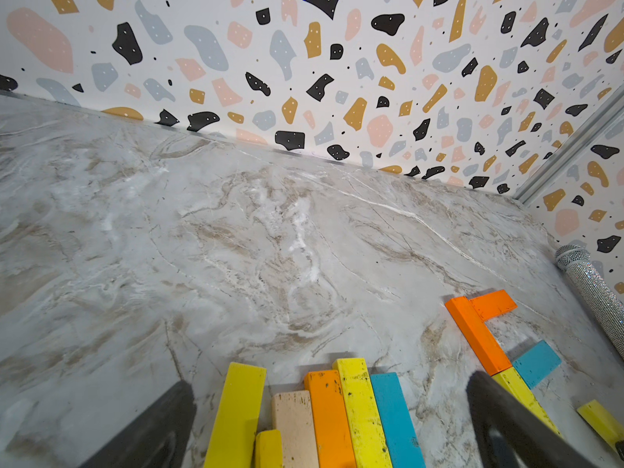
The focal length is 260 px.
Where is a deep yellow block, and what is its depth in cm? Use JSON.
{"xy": [235, 424], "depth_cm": 18.5}
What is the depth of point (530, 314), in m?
0.40
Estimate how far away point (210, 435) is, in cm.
18.9
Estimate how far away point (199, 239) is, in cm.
28.9
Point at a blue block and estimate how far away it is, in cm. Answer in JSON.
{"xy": [401, 439], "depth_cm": 21.5}
